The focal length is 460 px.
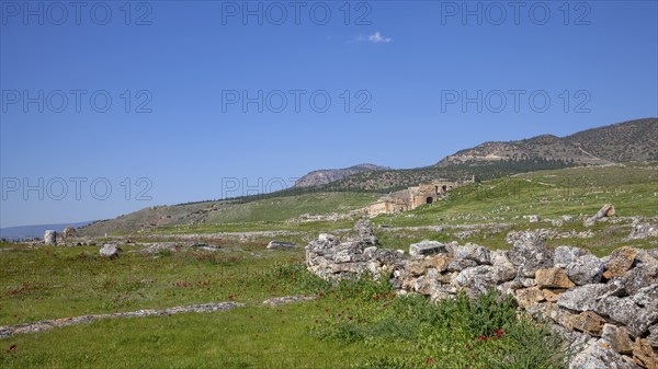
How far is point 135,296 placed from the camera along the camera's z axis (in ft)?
81.7

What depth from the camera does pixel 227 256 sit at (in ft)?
136

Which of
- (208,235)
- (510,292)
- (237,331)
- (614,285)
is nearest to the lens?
(614,285)

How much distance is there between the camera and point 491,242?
3784 centimetres

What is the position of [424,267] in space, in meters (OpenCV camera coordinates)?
(3.77, 3.27, 17.97)

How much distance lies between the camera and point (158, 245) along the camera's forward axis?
160ft

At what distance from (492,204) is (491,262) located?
64.6 meters

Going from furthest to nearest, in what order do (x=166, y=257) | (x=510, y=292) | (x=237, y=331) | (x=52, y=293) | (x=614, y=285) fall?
(x=166, y=257)
(x=52, y=293)
(x=237, y=331)
(x=510, y=292)
(x=614, y=285)

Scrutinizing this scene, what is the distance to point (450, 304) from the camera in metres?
13.8

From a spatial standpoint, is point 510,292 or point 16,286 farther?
point 16,286

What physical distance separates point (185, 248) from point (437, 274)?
3530 cm

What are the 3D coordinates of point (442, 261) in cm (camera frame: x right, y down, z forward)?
(419, 283, 1689)

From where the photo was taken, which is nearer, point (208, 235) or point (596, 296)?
point (596, 296)

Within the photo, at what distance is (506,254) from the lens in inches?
584

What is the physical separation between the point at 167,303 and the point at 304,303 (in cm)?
714

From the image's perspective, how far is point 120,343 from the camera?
14.9 meters

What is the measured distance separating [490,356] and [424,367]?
5.01 ft

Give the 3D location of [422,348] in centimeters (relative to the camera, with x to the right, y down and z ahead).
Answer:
(252, 442, 1228)

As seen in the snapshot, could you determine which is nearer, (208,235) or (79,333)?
(79,333)

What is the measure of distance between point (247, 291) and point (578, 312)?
17898 mm

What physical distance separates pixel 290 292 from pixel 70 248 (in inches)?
1377

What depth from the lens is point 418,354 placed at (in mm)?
11953

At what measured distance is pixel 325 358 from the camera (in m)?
12.5
